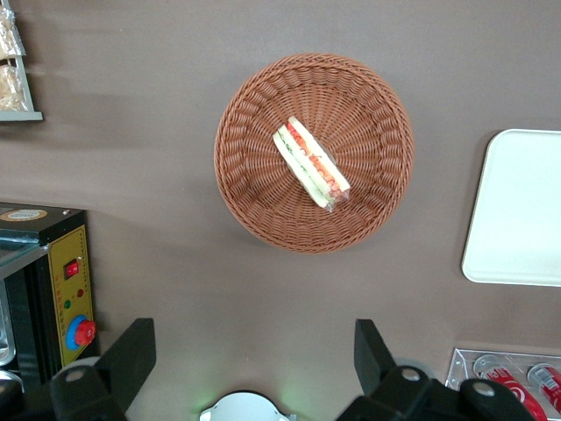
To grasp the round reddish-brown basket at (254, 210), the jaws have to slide left.
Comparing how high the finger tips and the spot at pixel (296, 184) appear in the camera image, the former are lower.
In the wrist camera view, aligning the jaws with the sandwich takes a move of 0.053 m right and 0.071 m up.
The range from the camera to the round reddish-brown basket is 0.552 m.
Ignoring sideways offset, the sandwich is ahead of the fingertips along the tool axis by 0.318 m.
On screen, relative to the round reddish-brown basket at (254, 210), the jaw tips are lower.
